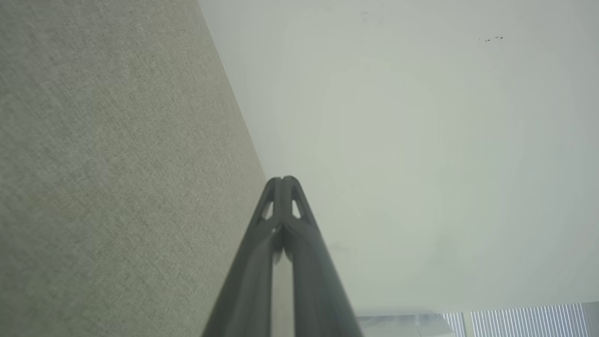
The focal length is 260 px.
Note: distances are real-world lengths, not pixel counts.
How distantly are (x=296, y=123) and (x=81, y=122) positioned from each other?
53.4 centimetres

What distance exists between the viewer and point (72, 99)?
146mm

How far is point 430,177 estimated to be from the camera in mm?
751

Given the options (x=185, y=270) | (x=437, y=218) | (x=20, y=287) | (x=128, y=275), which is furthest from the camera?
(x=437, y=218)

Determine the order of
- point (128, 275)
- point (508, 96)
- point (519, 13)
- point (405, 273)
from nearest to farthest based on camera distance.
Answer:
point (128, 275) < point (519, 13) < point (508, 96) < point (405, 273)

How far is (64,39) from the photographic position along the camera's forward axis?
0.145 m

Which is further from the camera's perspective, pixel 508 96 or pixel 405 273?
pixel 405 273

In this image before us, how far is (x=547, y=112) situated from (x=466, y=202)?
31.8cm

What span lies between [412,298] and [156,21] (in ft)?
4.044

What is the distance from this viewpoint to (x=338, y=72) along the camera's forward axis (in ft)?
1.928

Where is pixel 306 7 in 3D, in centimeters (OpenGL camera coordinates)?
(1.5, 32.7, -51.3)

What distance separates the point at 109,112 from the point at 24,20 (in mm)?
63

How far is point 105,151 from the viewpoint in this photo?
0.163 meters

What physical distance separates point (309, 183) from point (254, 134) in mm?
219

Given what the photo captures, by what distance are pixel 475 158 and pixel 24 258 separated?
2.812ft

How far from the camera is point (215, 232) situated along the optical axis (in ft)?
0.905

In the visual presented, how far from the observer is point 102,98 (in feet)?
0.547

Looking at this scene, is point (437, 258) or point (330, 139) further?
point (437, 258)

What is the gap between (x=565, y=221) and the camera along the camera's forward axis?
770 millimetres

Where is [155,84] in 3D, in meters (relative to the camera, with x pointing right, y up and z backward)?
(-0.126, 0.073, -0.220)

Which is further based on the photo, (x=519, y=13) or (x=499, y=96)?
(x=499, y=96)

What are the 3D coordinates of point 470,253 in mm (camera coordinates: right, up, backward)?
(596, -294, -896)

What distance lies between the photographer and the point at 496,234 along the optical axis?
844 mm
